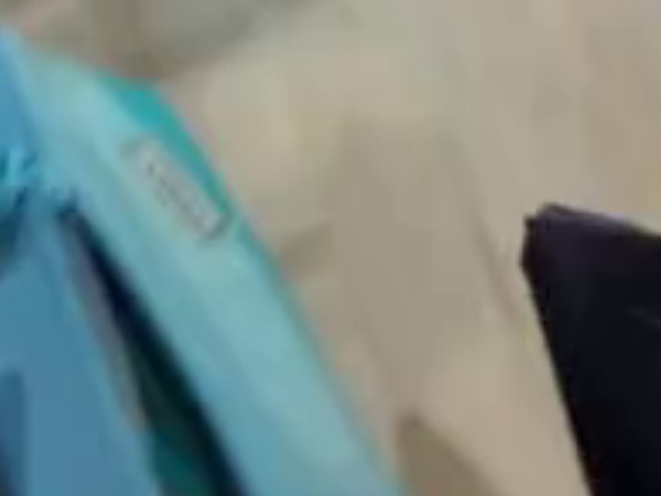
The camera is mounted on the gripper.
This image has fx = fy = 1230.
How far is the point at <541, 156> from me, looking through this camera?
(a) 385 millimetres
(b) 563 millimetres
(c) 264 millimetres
a
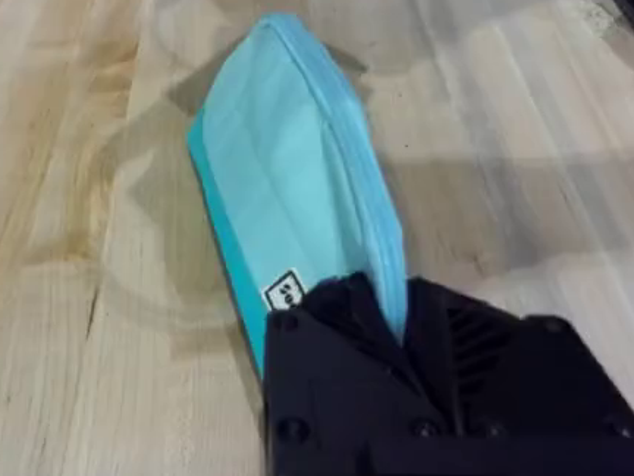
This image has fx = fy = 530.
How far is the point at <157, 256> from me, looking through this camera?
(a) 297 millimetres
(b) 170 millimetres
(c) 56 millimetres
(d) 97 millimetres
a
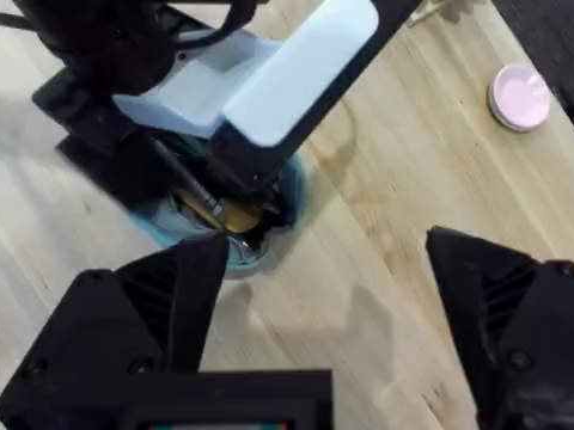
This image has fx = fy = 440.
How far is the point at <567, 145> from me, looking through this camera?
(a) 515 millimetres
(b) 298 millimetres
a
